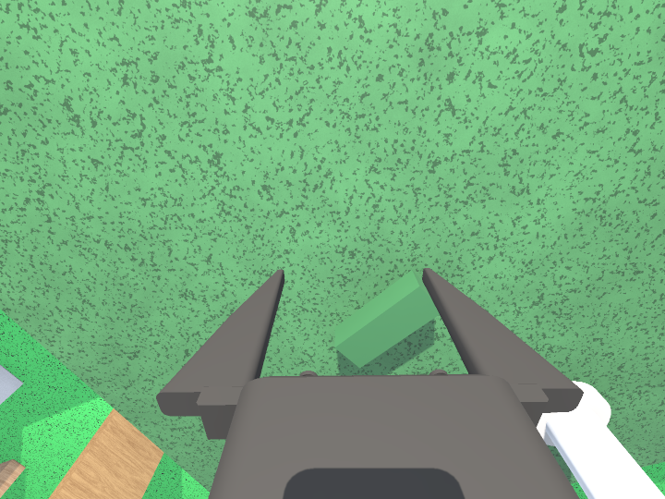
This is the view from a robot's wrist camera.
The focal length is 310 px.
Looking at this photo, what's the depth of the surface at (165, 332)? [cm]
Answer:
32.8 centimetres.
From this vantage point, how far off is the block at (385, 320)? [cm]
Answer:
28.3 centimetres.
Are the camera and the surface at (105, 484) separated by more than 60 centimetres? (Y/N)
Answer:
Y.
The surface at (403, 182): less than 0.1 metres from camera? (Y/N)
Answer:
N.
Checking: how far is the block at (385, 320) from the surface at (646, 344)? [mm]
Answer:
293 millimetres.
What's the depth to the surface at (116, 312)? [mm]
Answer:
317 millimetres.
